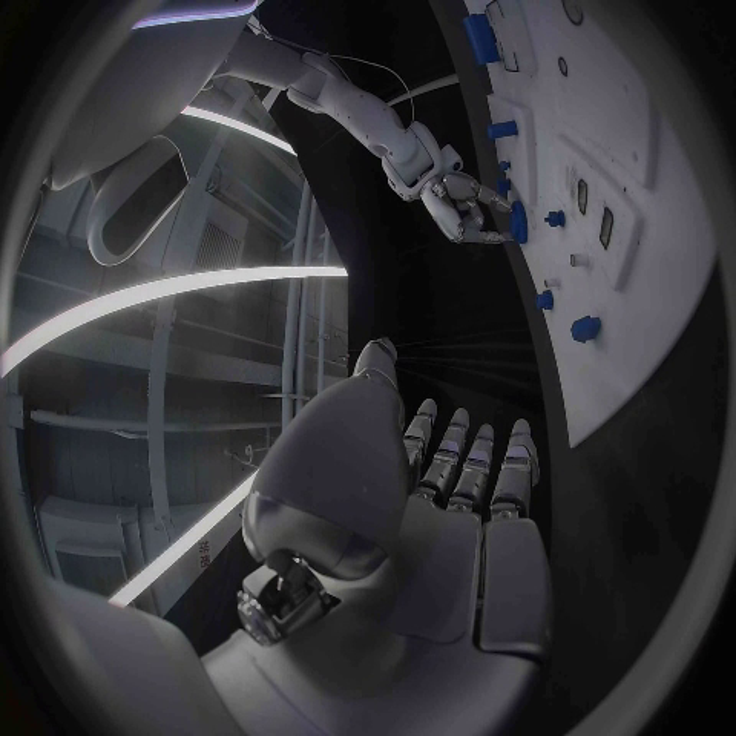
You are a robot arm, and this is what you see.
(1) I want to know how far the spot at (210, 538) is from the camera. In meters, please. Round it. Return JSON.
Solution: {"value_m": 1.5}
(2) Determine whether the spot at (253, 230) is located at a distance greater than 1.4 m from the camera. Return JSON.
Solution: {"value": true}
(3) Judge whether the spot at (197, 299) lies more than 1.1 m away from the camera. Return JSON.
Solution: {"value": true}
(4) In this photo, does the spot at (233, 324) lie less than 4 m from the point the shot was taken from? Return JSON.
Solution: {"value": true}
